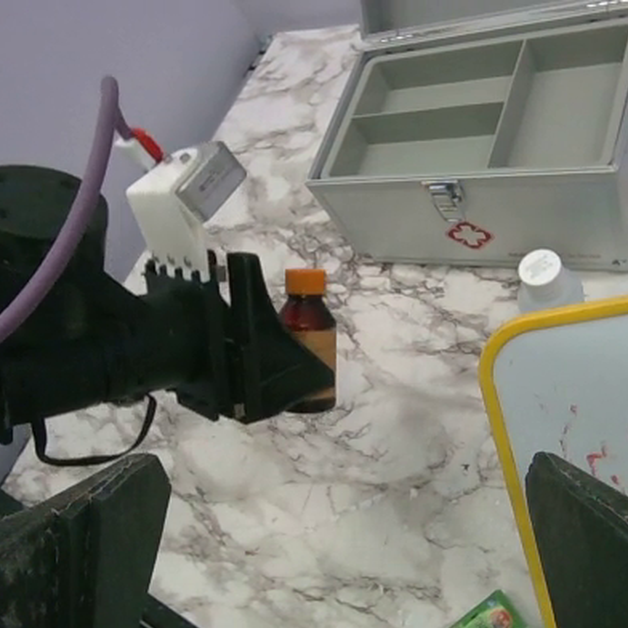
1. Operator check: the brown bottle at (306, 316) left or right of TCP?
left
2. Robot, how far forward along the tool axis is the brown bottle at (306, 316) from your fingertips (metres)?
0.229m
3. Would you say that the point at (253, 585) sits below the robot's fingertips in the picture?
yes
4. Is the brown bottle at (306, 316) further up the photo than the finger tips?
yes
